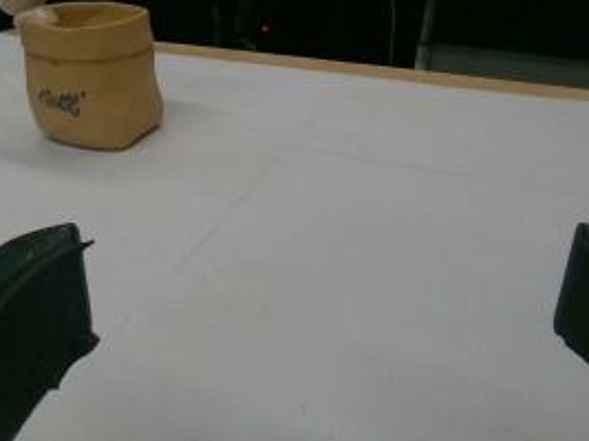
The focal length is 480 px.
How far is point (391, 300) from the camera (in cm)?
19.6
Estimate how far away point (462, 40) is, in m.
1.555
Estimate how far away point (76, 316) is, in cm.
8.3
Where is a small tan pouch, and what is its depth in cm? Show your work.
Location: (91, 87)
Edge pixels: (28, 82), (153, 69)
Size in the image = √((153 − 28)² + (82 − 69)²) = 126 px
Actual size ≈ 7.7 cm
Distance from the camera = focal length × actual size / size in the image = 480 × 7.7 / 126 = 29.3 cm
